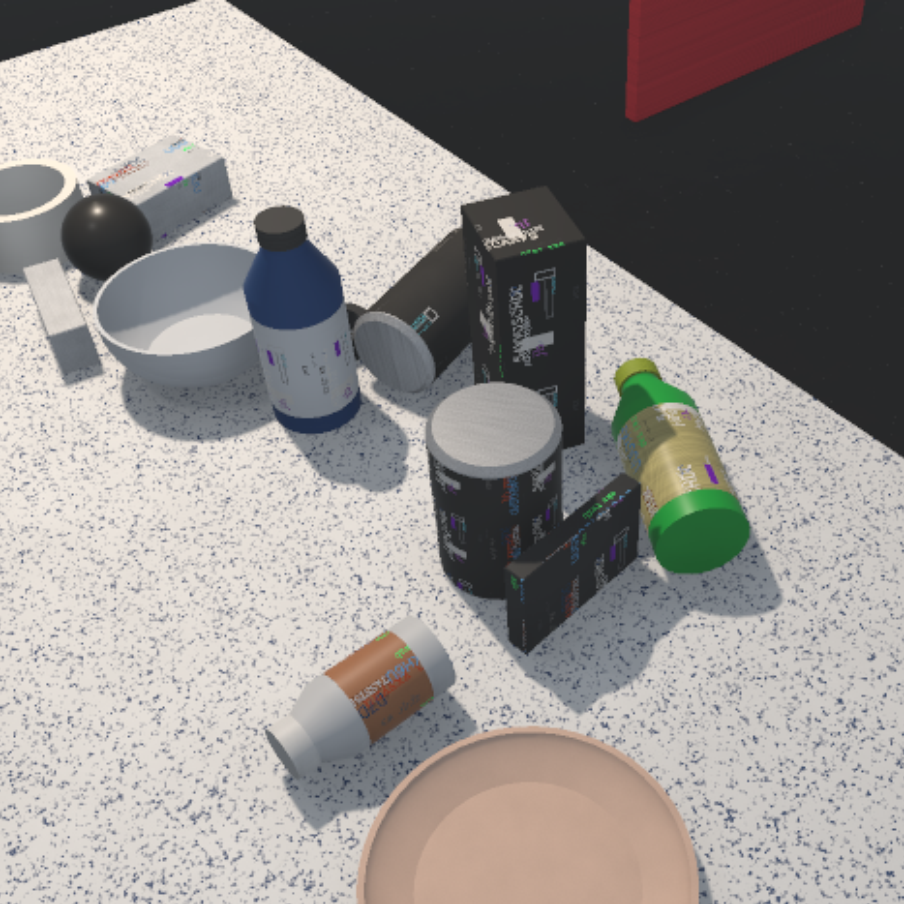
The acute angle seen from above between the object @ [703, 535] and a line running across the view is 82 degrees.
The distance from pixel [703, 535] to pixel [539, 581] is 10.7 centimetres.
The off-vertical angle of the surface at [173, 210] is 0 degrees.
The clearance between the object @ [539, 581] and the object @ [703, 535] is 0.4 centimetres.
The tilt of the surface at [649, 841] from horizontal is 22 degrees.
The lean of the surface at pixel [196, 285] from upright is 30 degrees.
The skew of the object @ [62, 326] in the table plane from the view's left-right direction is 64 degrees.
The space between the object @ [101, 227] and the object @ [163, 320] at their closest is 4.3 centimetres.
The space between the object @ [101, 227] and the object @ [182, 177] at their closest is 0.7 centimetres.
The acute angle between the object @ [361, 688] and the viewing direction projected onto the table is 55 degrees.
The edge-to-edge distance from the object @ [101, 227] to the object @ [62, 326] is 0.7 centimetres.
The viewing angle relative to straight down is 46 degrees.
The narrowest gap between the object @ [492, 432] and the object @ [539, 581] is 1.0 centimetres.
